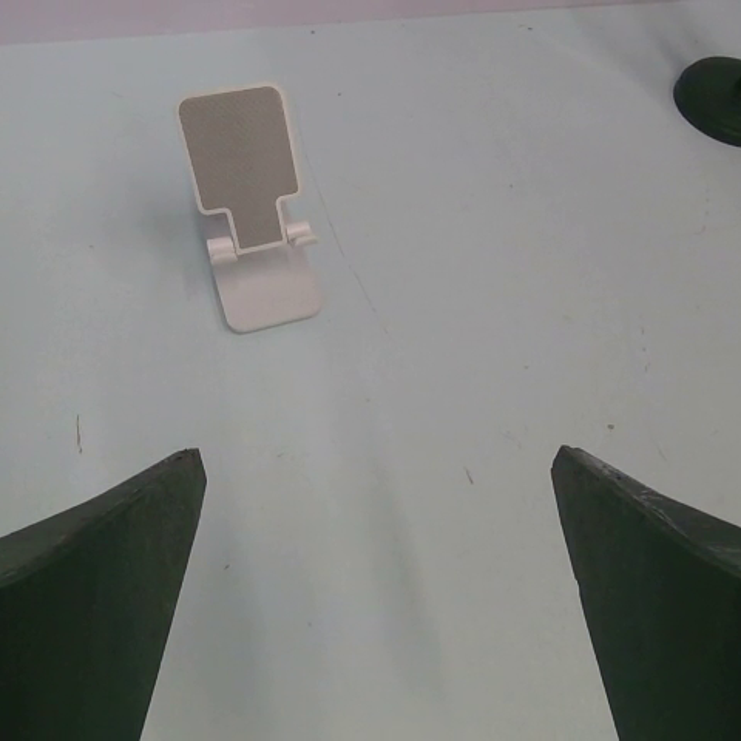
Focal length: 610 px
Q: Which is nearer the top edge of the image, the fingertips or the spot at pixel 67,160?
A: The spot at pixel 67,160 is nearer the top of the image than the fingertips.
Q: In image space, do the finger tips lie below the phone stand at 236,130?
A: Yes.
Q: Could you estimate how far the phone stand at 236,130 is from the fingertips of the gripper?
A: 27.3 cm away.
